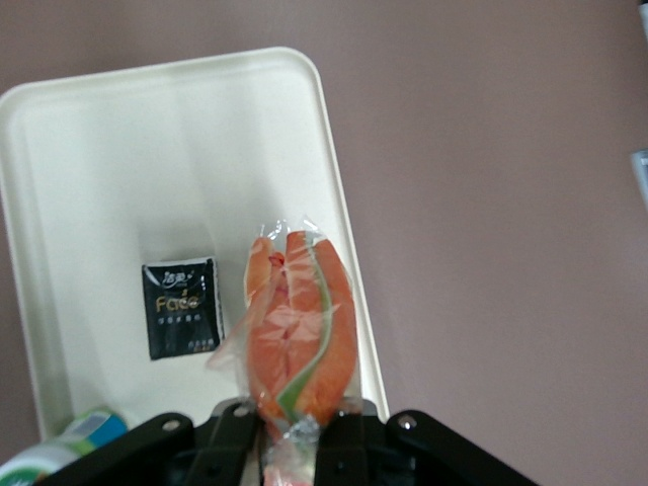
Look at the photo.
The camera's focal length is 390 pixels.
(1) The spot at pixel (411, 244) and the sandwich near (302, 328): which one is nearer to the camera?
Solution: sandwich near (302, 328)
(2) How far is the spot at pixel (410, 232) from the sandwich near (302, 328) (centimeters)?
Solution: 23.6
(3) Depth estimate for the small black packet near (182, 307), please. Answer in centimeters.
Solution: 29.4
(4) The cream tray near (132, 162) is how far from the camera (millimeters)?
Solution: 326
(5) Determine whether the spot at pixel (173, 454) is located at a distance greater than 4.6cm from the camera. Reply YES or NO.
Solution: YES
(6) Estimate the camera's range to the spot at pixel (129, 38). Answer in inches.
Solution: 13.1
